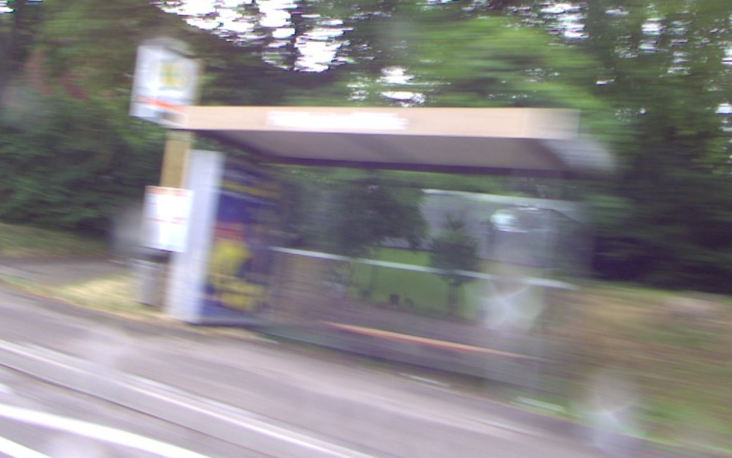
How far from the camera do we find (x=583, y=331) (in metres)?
8.73

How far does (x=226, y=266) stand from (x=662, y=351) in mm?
5043

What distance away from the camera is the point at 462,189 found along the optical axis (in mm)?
8198

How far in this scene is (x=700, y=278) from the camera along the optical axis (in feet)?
54.4

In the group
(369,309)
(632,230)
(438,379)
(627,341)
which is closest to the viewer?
(438,379)

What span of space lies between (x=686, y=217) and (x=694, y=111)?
3.85 m

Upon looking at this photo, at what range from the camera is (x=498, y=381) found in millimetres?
7949

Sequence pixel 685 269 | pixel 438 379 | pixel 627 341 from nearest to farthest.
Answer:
pixel 438 379 → pixel 627 341 → pixel 685 269

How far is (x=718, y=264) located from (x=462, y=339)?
31.7ft

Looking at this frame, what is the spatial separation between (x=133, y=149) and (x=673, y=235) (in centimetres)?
1299

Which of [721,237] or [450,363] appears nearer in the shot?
[450,363]

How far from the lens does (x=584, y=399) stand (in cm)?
752

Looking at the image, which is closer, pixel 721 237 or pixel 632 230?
pixel 632 230

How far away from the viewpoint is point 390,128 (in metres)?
6.74

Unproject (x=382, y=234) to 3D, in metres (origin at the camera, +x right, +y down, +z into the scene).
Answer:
(0.24, 0.08, 10.31)

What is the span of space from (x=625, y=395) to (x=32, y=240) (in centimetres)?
1352

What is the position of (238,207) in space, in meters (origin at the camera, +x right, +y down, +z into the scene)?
(-1.52, -0.25, 8.78)

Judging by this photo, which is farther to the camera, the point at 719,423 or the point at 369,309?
the point at 369,309

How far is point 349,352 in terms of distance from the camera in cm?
885

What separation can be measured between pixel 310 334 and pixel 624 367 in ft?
12.4

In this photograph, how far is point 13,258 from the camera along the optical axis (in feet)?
49.2

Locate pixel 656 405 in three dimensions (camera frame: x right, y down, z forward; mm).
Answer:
(2854, 1673, 7228)

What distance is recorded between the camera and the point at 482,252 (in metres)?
9.03
